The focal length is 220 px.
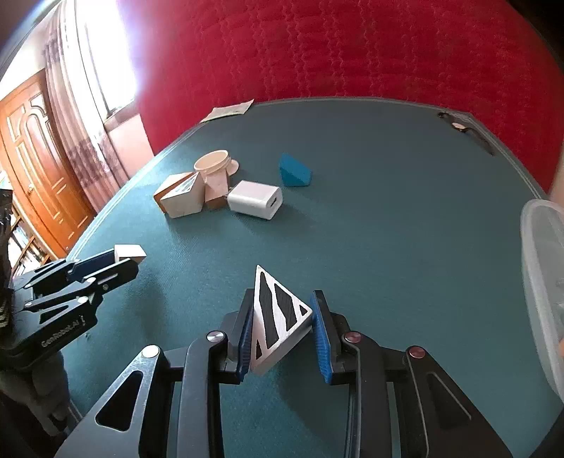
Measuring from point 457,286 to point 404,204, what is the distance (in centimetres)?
9.3

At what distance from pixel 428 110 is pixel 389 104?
0.101 meters

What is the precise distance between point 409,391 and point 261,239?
156mm

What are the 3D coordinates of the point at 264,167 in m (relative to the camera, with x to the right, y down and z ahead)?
(-0.023, -0.093, 0.268)

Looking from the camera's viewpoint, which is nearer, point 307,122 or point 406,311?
point 406,311

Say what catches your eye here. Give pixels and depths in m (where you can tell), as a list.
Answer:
- blue wedge (295, 174): 0.217 m
- clear plastic container (543, 282)

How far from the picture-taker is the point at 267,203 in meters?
0.184

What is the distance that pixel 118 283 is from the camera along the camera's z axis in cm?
13.7

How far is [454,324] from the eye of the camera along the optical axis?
103 millimetres

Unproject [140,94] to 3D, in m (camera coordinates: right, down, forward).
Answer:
(-0.606, -0.621, 0.626)

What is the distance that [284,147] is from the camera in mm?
298

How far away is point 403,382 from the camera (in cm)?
6.0

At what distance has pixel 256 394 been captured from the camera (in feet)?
0.339

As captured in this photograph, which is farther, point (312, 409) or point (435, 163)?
point (435, 163)

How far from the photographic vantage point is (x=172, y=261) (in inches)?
7.34

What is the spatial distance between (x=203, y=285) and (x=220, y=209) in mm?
92

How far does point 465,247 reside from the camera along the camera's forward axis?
5.37 inches

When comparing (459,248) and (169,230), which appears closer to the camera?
(459,248)
